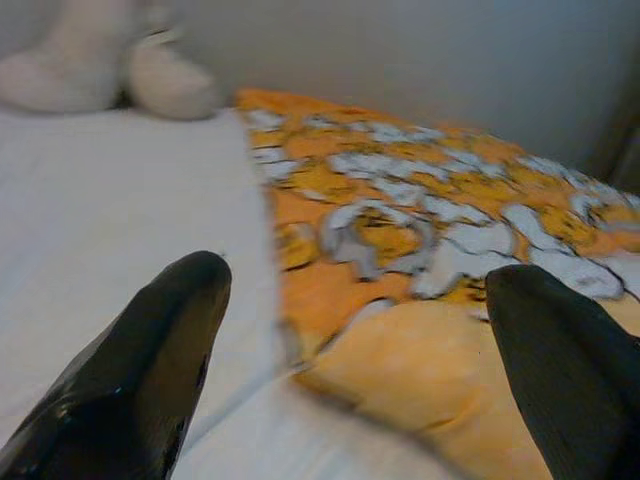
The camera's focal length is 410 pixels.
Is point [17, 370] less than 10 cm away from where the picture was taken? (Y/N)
N

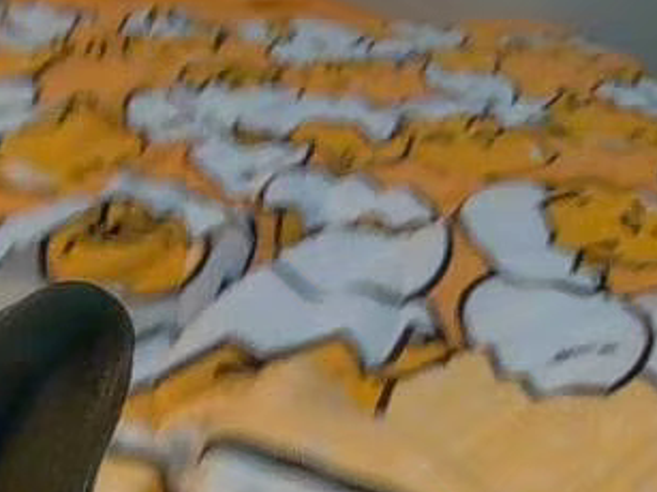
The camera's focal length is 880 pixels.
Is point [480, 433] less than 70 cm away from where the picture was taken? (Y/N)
Y

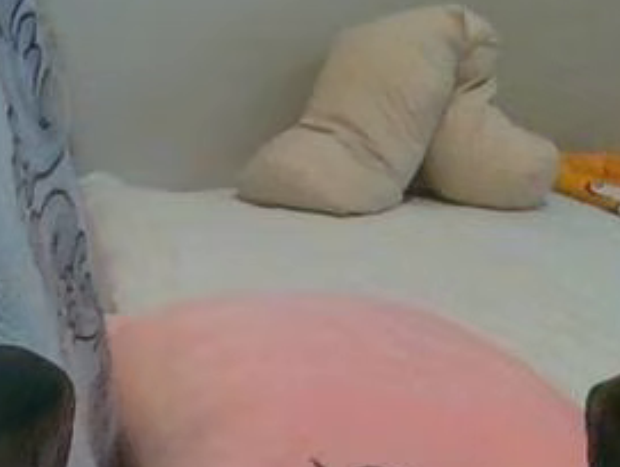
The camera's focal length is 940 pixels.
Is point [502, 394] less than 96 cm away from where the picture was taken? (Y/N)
Y

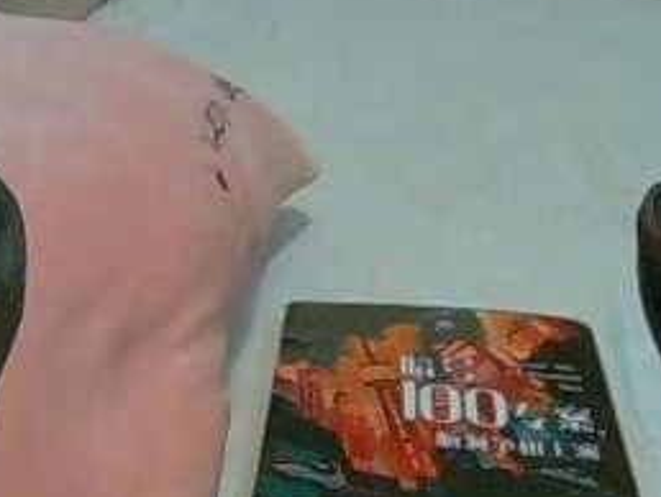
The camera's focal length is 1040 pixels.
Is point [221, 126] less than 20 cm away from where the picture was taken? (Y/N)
N

